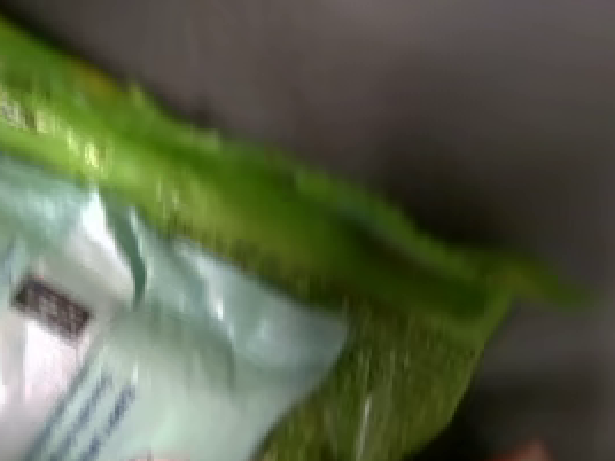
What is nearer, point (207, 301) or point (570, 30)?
point (207, 301)

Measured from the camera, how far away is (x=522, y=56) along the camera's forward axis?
13.3 centimetres

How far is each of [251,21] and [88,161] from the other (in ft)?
0.15

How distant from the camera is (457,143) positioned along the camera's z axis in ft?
0.45

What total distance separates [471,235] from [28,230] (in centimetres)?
7.9

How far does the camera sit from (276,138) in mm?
137

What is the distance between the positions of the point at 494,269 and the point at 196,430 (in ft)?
0.20

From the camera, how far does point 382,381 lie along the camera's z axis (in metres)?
0.12

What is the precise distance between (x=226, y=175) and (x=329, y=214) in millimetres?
16

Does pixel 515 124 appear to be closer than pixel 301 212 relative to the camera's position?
No

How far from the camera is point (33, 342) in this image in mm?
97

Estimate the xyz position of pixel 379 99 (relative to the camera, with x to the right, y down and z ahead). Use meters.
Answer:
(0.013, -0.024, 0.135)

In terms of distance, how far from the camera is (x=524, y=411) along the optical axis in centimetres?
14.8

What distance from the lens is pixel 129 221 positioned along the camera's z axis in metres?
0.10

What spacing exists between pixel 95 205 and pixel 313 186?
0.102ft

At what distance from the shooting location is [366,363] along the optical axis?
116mm

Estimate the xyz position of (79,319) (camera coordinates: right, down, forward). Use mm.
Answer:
(-30, 12, 99)

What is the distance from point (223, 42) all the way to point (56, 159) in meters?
0.04

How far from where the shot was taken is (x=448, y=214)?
0.456 feet

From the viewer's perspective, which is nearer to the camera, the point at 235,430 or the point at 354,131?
the point at 235,430

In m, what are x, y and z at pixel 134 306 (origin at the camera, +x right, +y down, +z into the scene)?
(-0.023, 0.010, 0.101)
